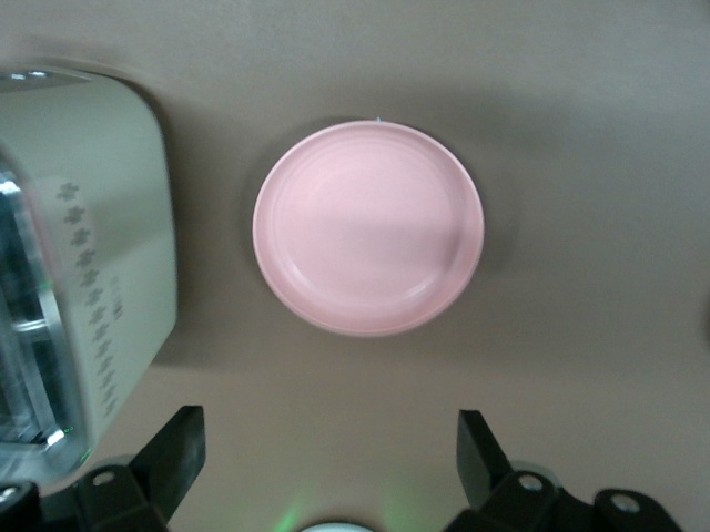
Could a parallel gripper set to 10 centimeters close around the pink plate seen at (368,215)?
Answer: No
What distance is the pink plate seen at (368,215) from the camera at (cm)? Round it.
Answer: 38
